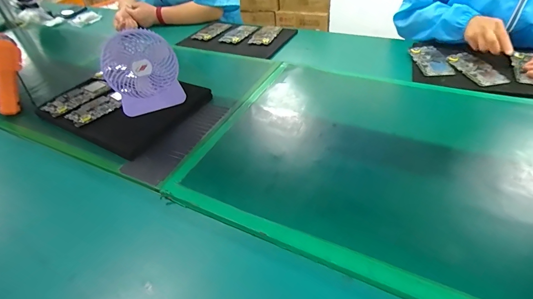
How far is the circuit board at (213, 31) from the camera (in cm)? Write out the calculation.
Endpoints: (190, 38), (231, 25)
Physical span ≈ 15.4 cm
Span in the image = sqrt((231 - 190)^2 + (38 - 25)^2) = 43 px
Focal length ≈ 300 px
Distance = focal length * physical span / span in the image = 300 * 15.4 / 43 = 107.4 cm
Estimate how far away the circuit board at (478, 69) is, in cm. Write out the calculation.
Endpoints: (446, 58), (510, 81)
Physical span ≈ 16.5 cm
Span in the image = sqrt((510 - 446)^2 + (81 - 58)^2) = 68 px
Distance = focal length * physical span / span in the image = 300 * 16.5 / 68 = 72.8 cm
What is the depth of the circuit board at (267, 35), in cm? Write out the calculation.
Endpoints: (247, 42), (282, 28)
Physical span ≈ 12.4 cm
Span in the image = sqrt((282 - 247)^2 + (42 - 28)^2) = 38 px
Distance = focal length * physical span / span in the image = 300 * 12.4 / 38 = 97.9 cm
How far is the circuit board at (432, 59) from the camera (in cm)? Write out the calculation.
Endpoints: (409, 49), (455, 74)
Physical span ≈ 13.7 cm
Span in the image = sqrt((455 - 409)^2 + (74 - 49)^2) = 52 px
Distance = focal length * physical span / span in the image = 300 * 13.7 / 52 = 79.0 cm
